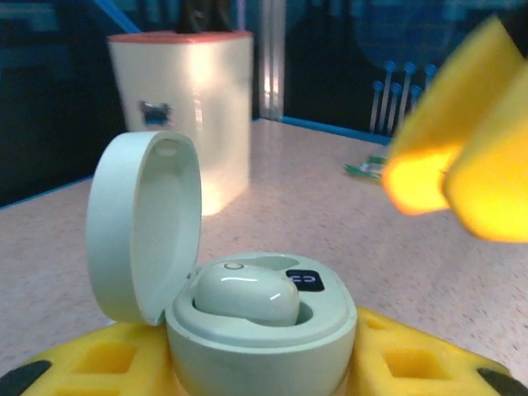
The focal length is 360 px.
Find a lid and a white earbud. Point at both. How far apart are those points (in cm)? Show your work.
Lid: pixel (143, 220), depth ≈ 7.7 cm
White earbud: pixel (258, 294), depth ≈ 6.5 cm
Difference in the image plane ≈ 2.8 cm
Depth difference = 7.7 − 6.5 = 1.2 cm
Total distance = √(difference in the image plane² + depth difference²) = √(2.8² + 1.2²) = 3.0 cm
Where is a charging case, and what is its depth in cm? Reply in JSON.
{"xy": [243, 367], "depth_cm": 5.7}
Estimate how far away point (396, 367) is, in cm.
6.7
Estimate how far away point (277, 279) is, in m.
0.069
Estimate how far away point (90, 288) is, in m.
0.328
